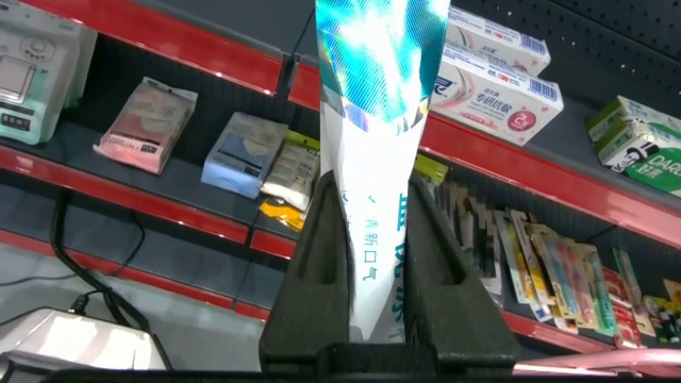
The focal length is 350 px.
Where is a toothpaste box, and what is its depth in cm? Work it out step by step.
Position in the image: (487, 96)
Opposite edges: (483, 129), (507, 67)
Size in pixels = √((507 − 483)² + (129 − 67)²) = 66 px
Actual size ≈ 6.7 cm
Depth = focal length × actual size ÷ size in pixels = 350 × 6.7 ÷ 66 = 35.5 cm
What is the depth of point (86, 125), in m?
0.734
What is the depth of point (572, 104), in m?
0.498
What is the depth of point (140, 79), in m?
0.801
